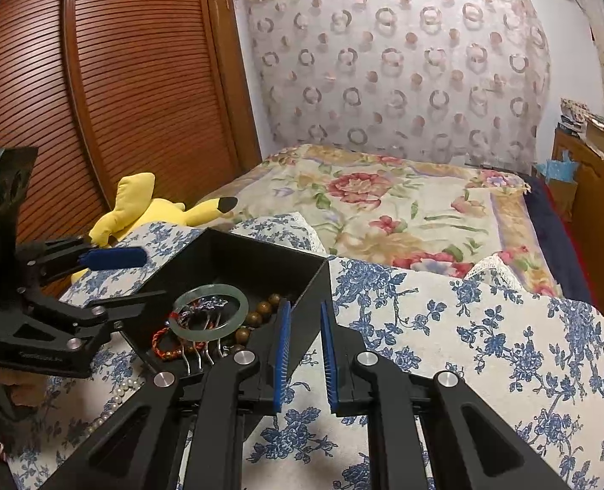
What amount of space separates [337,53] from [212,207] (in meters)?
1.626

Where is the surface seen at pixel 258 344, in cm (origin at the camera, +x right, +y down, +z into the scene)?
(-1.6, 3.7, 9.0)

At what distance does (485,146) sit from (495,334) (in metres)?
1.913

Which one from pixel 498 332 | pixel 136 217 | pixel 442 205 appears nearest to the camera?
pixel 498 332

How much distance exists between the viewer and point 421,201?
879 millimetres

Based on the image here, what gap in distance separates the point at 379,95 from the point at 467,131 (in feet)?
2.275

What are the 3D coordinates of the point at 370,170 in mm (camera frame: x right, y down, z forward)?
(314, -344, 1140)

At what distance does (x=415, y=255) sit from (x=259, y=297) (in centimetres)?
51.7

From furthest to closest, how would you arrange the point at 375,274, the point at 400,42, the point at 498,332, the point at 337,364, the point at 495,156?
the point at 495,156, the point at 400,42, the point at 375,274, the point at 498,332, the point at 337,364

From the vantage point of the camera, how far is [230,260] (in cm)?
23.4

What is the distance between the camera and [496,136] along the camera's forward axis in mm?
1360

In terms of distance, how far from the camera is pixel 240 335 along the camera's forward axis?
7.25 inches

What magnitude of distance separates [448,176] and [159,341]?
118.2 cm

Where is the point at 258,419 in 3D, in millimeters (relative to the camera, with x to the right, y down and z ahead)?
(-29, 115, 142)

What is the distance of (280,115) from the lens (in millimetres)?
2038

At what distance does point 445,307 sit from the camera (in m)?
0.188

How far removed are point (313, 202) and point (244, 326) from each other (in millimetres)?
788

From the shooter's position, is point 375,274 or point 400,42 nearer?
point 375,274

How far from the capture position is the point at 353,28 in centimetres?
135.9

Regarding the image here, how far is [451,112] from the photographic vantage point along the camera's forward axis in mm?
1443

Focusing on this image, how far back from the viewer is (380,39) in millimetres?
1341

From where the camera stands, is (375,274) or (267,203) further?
(267,203)

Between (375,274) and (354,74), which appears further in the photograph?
(354,74)
